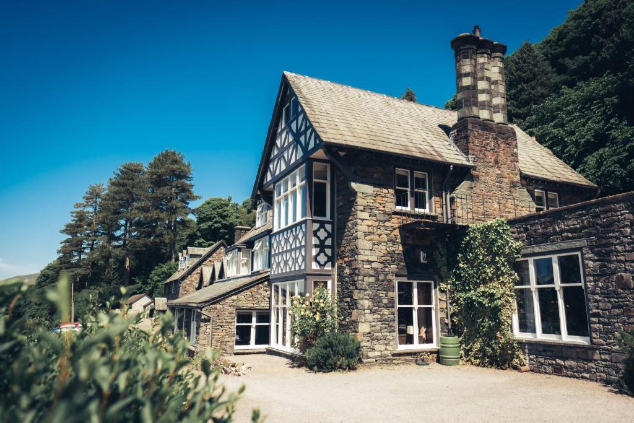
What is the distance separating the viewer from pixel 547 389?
970cm

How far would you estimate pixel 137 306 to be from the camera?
2154 inches

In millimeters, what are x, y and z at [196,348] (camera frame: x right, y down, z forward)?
(-4809, 5465, 17812)

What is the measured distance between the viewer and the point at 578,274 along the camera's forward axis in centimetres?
1112

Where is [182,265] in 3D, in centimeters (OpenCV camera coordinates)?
(-1337, 535, 4428)

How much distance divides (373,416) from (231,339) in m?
11.7

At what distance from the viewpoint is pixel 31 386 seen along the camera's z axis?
7.64 feet

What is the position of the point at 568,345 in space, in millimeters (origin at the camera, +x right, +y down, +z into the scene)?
(6278, 3336, 11125)

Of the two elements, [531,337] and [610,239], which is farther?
[531,337]

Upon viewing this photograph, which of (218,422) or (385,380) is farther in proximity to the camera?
(385,380)

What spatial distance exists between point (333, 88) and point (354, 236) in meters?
7.64

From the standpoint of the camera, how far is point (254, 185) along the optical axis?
20938 mm

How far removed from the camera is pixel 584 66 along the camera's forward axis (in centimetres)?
3209

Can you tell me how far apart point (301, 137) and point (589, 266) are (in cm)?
988

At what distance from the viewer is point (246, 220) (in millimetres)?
58250

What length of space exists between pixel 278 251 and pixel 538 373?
31.3ft

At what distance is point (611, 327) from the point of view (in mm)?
10172

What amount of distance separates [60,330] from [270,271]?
51.7ft

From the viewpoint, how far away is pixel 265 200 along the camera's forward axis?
2064 centimetres

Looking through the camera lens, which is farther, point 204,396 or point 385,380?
point 385,380

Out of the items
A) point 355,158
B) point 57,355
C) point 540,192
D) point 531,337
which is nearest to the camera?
point 57,355

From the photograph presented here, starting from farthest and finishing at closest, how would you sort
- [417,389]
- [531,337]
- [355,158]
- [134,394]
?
1. [355,158]
2. [531,337]
3. [417,389]
4. [134,394]

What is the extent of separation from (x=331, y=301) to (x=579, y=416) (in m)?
7.74
